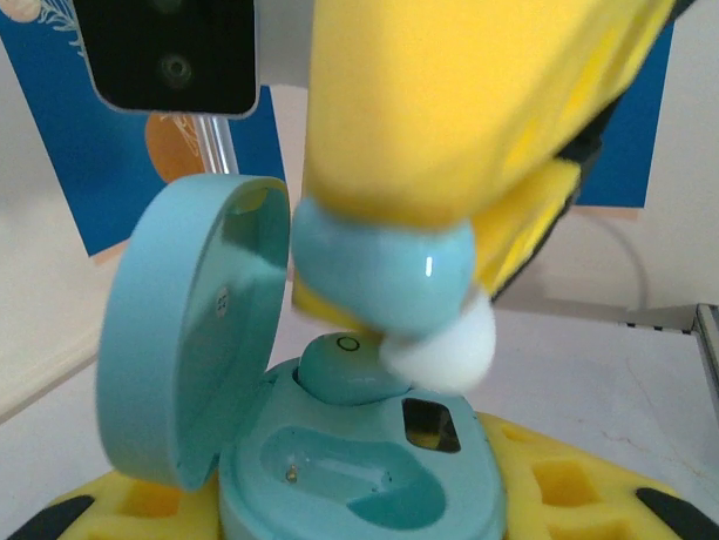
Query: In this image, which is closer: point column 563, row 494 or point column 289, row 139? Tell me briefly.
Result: Point column 563, row 494 is nearer.
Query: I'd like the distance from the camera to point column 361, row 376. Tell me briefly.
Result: Approximately 7.3 centimetres.
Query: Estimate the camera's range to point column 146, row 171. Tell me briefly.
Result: The camera is 69.4 centimetres from point column 146, row 171.
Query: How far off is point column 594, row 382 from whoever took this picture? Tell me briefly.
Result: Close to 48.1 centimetres.
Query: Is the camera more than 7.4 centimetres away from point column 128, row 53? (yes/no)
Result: Yes.
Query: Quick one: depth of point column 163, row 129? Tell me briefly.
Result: I'd say 71.6 centimetres.
